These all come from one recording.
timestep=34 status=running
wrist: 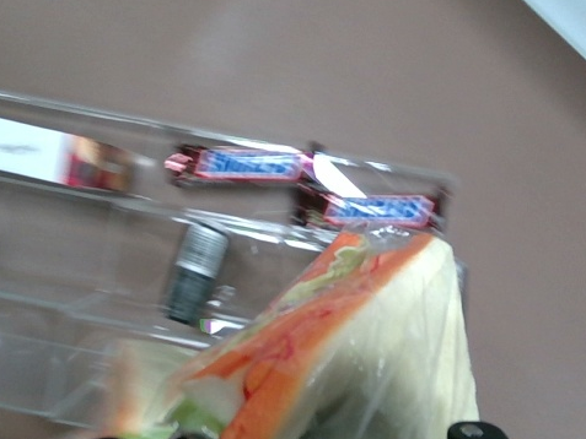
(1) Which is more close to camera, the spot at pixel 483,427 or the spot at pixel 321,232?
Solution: spot at pixel 483,427
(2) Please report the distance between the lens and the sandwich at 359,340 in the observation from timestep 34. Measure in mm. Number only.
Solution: 125
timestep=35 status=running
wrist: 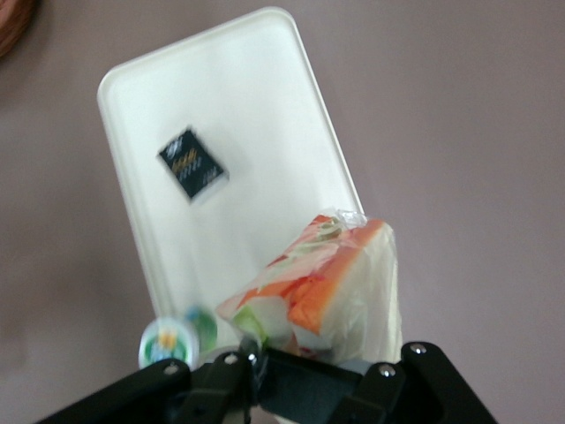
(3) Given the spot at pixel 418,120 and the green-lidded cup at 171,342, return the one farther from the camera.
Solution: spot at pixel 418,120
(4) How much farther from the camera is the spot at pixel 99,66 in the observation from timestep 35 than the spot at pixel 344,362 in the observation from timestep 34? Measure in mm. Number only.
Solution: 331
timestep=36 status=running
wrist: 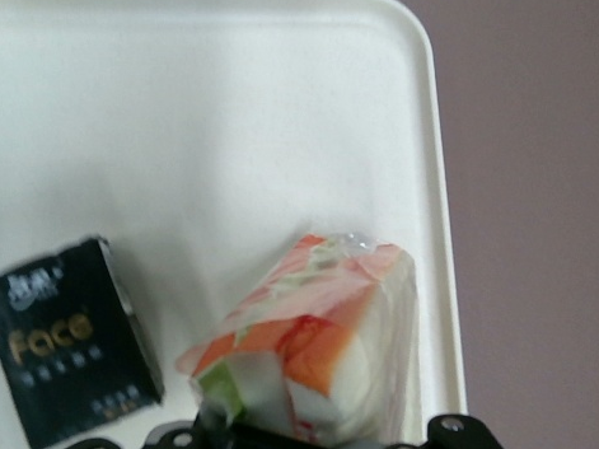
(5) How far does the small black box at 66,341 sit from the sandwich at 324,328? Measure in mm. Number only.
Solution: 114
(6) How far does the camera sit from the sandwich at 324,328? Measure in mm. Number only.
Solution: 129
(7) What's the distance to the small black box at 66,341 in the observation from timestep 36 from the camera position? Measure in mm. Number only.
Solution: 184
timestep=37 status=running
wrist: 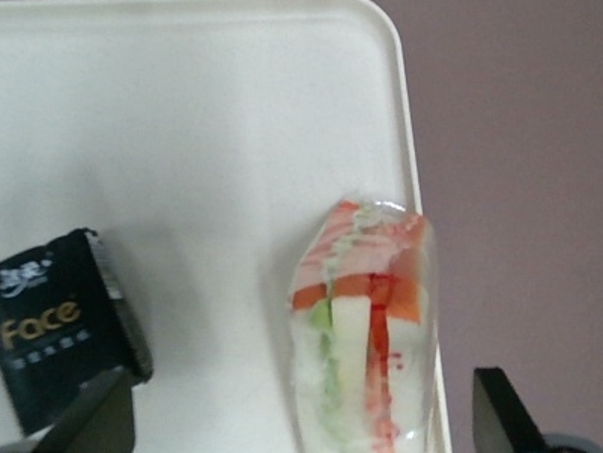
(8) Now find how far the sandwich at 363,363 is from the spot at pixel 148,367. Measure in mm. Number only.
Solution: 107
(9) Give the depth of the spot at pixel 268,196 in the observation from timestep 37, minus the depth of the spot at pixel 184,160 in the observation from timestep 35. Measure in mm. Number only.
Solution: -95
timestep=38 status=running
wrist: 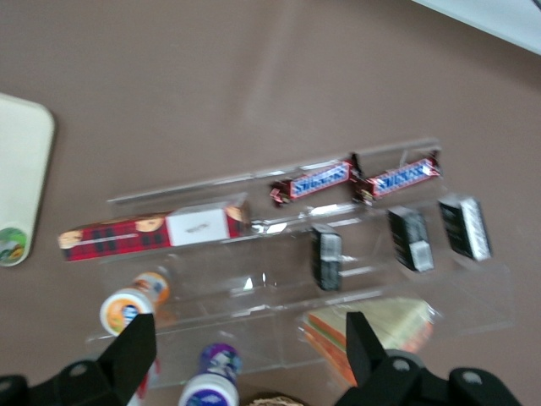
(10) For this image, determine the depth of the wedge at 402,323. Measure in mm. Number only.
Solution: 342
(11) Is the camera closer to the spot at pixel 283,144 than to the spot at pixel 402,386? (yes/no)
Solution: no
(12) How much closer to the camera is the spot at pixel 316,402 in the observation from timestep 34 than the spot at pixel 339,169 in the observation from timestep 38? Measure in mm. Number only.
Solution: 363
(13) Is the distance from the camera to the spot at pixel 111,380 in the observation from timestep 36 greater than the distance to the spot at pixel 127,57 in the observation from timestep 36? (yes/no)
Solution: no
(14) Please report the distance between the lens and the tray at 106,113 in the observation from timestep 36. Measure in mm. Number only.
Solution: 227
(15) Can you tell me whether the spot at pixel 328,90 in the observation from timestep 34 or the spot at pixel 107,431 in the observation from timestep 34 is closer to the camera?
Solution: spot at pixel 107,431 in the observation from timestep 34
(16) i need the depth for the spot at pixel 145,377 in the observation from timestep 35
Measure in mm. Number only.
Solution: 99
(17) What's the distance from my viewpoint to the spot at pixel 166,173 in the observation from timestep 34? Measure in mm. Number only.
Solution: 473
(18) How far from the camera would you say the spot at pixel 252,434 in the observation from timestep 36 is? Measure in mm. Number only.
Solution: 111
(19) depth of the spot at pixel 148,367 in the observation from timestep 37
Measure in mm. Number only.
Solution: 271
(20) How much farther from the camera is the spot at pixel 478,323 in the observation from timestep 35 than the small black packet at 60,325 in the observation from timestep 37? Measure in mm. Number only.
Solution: 116
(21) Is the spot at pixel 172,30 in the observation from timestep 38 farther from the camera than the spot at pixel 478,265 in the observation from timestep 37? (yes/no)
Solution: yes
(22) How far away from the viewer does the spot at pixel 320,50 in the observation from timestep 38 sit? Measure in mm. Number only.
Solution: 508
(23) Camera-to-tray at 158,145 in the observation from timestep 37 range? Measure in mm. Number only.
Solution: 297
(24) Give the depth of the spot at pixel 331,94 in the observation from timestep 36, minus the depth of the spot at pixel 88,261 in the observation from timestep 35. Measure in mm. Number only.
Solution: -178
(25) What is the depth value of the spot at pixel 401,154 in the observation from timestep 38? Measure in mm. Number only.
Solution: 521
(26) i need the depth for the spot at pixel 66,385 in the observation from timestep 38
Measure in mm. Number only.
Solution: 90
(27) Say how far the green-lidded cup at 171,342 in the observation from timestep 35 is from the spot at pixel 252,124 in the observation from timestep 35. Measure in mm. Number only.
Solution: 260
